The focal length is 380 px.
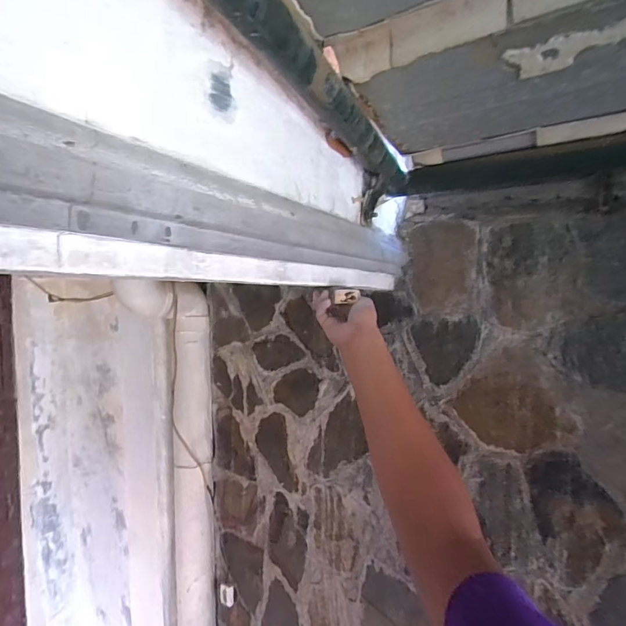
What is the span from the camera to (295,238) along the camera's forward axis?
452 millimetres

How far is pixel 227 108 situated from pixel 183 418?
903 mm

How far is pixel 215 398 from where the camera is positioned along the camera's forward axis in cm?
112.4

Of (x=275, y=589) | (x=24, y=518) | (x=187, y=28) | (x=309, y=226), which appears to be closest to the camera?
(x=187, y=28)

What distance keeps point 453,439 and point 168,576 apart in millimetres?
963

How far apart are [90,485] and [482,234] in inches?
68.61

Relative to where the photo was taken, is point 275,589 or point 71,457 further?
point 71,457

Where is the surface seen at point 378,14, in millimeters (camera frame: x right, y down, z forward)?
(62, -282, 357)

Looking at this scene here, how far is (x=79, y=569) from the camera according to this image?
5.392ft

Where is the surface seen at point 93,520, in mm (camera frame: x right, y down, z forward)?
(-926, 873, 1595)

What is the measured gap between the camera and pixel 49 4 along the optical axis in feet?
0.788

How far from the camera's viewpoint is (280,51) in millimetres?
356

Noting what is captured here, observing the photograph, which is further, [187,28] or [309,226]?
[309,226]

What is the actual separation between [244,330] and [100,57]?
802 millimetres

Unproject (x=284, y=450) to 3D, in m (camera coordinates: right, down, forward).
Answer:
(-0.075, 0.361, 0.991)

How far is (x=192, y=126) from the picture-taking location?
0.339 m

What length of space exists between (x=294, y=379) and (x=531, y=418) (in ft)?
1.714

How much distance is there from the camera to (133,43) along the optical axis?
0.287 metres

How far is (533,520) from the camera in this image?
0.700m

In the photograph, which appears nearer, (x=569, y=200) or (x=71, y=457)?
(x=569, y=200)

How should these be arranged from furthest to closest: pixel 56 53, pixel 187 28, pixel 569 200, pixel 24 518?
pixel 24 518, pixel 569 200, pixel 187 28, pixel 56 53

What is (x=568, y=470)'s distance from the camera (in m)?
0.672

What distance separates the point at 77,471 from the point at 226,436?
3.126 feet
